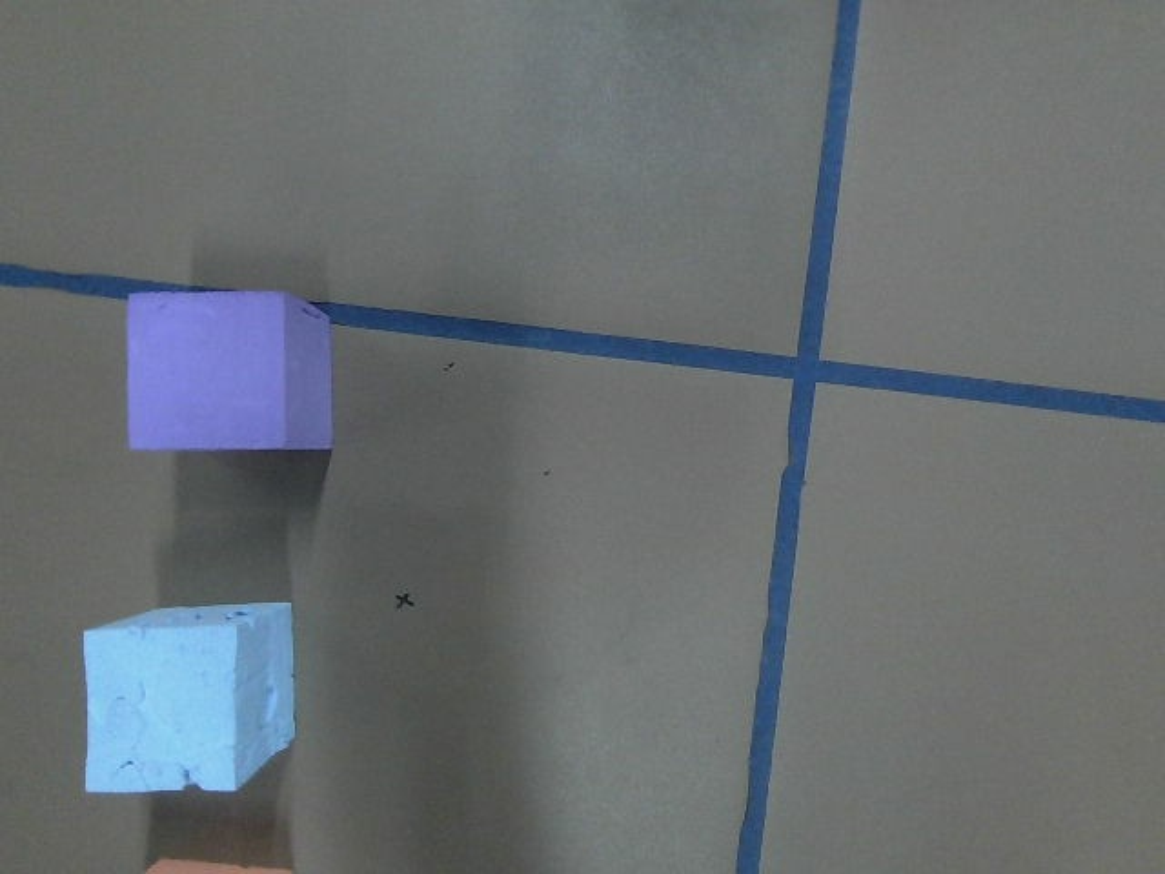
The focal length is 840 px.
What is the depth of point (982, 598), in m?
0.377
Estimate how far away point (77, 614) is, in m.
0.375
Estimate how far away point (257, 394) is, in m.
0.317
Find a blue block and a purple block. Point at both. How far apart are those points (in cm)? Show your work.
Blue block: pixel (188, 700), depth ~ 31.2 cm
Purple block: pixel (230, 368), depth ~ 31.7 cm
Difference in the image plane ~ 12.4 cm
Depth difference = 31.7 - 31.2 = 0.5 cm
Total distance = sqrt(difference in the image plane**2 + depth difference**2) = sqrt(12.4**2 + 0.5**2) = 12.4 cm
